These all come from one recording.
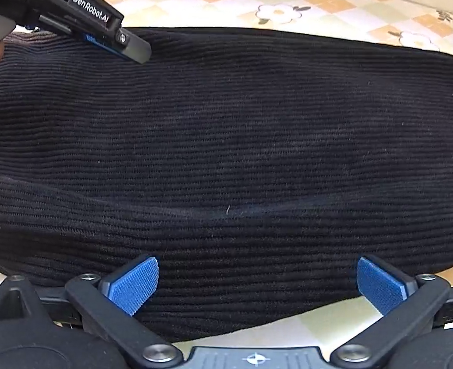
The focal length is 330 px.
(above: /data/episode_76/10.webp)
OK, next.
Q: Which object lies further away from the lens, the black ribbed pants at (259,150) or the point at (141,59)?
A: The point at (141,59) sits farther back.
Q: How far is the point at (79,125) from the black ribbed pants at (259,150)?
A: Close to 133 millimetres.
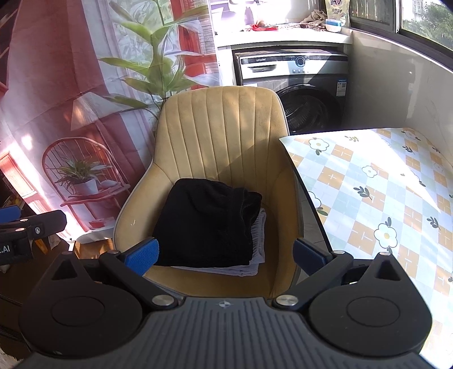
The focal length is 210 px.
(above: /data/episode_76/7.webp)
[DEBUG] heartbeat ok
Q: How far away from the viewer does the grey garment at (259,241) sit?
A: Estimated at 580 millimetres.
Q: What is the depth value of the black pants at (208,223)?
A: Maybe 605 millimetres.
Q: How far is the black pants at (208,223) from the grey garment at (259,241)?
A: It's about 157 millimetres.
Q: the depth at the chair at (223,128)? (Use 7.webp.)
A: Around 656 millimetres.
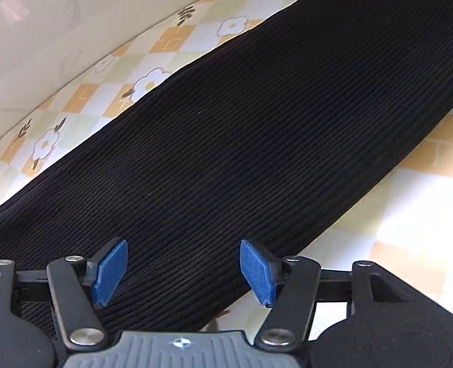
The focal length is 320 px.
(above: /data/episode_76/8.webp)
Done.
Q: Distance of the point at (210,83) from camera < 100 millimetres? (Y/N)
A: N
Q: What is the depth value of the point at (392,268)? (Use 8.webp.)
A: 172 millimetres, roughly.
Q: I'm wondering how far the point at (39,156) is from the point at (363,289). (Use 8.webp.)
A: 432 millimetres or so.
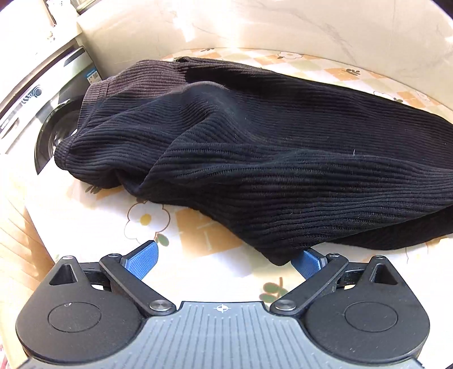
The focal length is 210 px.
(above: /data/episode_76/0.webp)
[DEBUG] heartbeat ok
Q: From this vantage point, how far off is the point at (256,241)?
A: It's about 132 millimetres away.
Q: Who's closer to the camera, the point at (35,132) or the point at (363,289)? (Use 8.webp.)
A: I'd say the point at (363,289).
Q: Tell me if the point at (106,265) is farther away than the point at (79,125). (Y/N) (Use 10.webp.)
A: N
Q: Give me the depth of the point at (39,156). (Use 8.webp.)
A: Maybe 390 millimetres.
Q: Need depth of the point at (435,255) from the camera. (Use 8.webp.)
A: 163 millimetres, roughly.
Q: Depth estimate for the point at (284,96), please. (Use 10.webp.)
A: Around 239 millimetres.
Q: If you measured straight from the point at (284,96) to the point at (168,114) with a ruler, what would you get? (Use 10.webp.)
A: About 87 millimetres.
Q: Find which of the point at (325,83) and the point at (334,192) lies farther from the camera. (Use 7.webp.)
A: Probably the point at (325,83).
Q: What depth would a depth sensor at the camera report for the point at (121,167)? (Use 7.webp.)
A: About 824 millimetres.
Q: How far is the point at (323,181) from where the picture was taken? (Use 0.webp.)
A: 127 millimetres, roughly.
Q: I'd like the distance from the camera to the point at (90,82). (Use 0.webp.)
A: 642 millimetres from the camera.
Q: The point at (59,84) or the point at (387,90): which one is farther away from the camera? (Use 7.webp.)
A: That's the point at (387,90).
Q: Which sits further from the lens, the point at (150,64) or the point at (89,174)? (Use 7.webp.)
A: The point at (89,174) is further away.
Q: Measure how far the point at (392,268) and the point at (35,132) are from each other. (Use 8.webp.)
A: Just about 480 millimetres.
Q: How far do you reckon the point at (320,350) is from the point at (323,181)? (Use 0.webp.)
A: Just about 108 millimetres.
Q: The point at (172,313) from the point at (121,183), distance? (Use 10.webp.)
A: It's about 86 millimetres.
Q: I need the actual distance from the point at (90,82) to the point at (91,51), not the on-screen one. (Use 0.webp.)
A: Somewhere around 148 millimetres.
